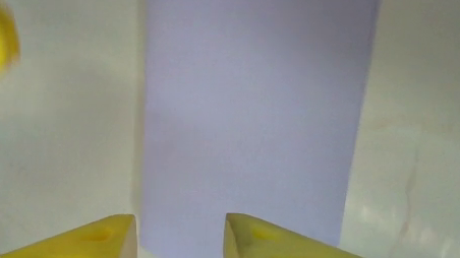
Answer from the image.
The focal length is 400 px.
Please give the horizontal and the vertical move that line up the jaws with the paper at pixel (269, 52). right by 3.3 cm / up by 1.8 cm
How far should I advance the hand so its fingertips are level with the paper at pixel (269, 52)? 7.1 cm
